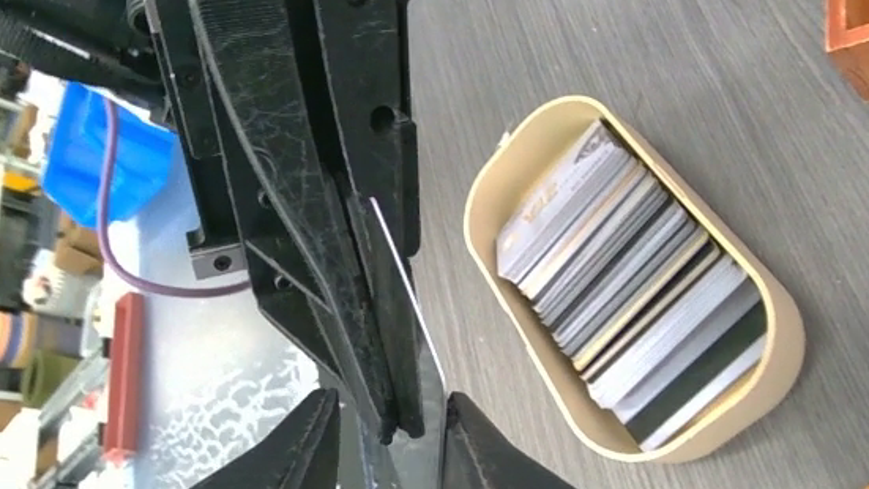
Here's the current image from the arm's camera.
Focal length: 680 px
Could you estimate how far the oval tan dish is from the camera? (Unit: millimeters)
The oval tan dish has a depth from the camera of 374 mm.
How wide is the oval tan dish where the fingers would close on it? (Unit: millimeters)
The physical width of the oval tan dish comes out to 104 mm.
